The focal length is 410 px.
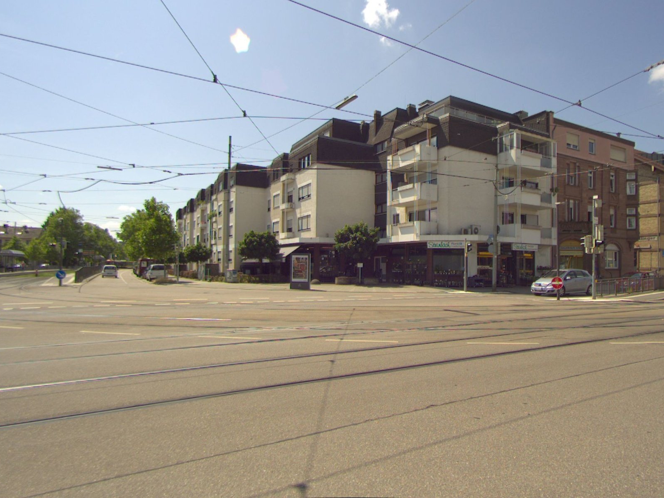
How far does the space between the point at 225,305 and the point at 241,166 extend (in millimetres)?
34710

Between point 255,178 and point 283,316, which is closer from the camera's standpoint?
point 283,316

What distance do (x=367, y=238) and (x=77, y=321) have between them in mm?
22477

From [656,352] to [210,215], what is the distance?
52.0m

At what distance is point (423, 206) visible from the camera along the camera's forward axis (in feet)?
105

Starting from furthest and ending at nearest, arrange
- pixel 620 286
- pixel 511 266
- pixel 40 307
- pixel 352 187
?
pixel 352 187, pixel 511 266, pixel 620 286, pixel 40 307

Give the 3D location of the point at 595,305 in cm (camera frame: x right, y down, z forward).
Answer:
(1034, 212, 1542)

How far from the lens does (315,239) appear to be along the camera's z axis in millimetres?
35711

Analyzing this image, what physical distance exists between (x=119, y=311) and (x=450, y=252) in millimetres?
23993

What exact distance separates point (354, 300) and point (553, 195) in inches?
956

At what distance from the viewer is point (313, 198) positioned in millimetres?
35838

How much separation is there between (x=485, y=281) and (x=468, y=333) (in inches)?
923

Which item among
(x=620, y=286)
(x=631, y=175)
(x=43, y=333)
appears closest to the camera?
(x=43, y=333)

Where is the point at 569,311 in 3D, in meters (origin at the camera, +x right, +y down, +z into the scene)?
(8.08, 2.04, 13.44)

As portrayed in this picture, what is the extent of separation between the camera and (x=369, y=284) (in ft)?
93.7

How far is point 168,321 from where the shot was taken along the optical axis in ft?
34.8

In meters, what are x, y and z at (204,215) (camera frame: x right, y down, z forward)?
(-18.46, -4.69, 60.76)

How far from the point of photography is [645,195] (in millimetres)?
45473

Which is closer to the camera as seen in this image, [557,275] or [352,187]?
[557,275]

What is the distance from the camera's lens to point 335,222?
3677 cm

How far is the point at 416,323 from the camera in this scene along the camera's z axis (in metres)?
10.4

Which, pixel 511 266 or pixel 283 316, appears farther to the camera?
pixel 511 266

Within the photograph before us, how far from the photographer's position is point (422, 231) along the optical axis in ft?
97.5
